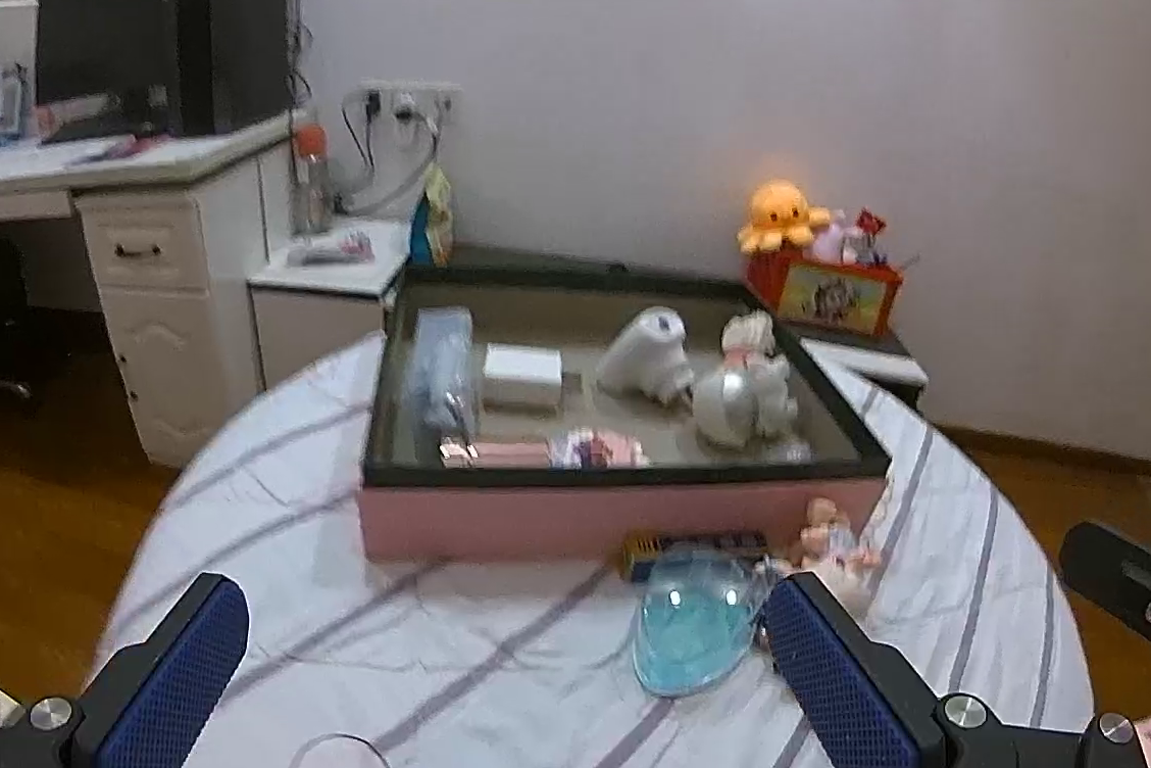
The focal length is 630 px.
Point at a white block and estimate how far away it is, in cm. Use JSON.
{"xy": [522, 376], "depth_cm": 39.8}
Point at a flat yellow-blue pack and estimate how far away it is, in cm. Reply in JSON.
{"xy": [641, 557], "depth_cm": 29.0}
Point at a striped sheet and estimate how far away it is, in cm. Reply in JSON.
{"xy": [517, 747], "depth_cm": 21.8}
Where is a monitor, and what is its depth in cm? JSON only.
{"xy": [109, 42], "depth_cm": 115.7}
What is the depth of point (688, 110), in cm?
127.7
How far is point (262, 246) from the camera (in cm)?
127.3
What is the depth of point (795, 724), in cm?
22.5
